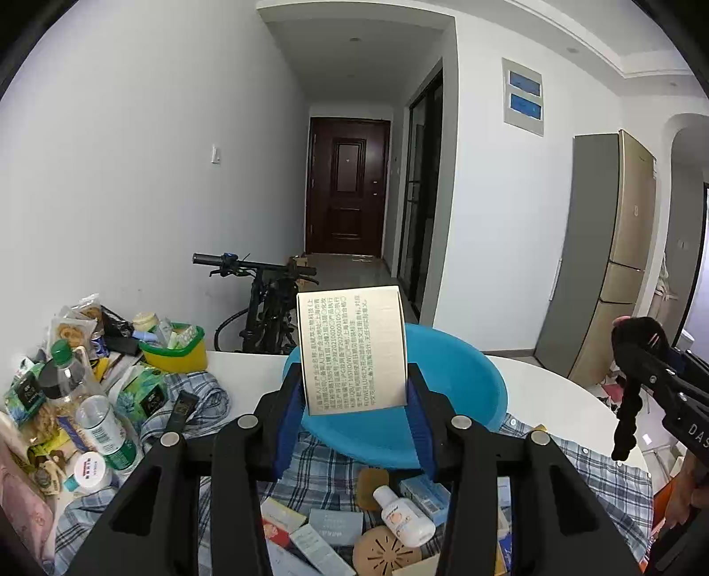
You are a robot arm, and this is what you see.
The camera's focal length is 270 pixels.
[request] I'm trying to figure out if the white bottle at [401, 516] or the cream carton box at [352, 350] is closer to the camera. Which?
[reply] cream carton box
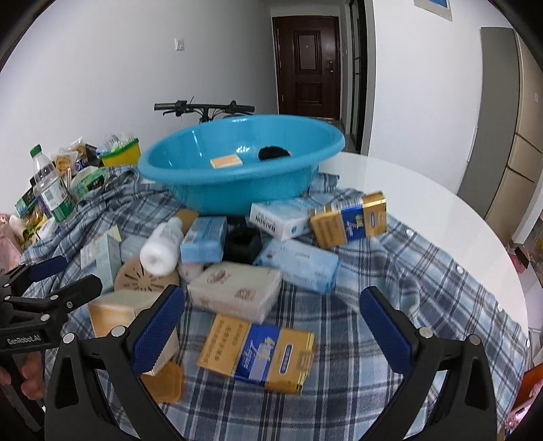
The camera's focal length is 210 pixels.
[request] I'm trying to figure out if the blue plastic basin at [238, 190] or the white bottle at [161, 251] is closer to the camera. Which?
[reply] white bottle
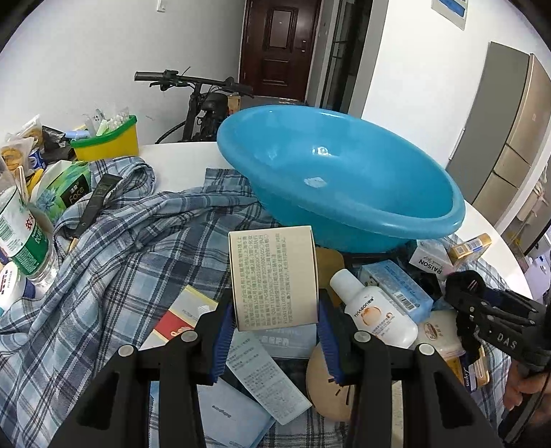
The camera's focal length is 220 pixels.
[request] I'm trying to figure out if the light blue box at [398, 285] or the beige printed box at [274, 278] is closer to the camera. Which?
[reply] beige printed box
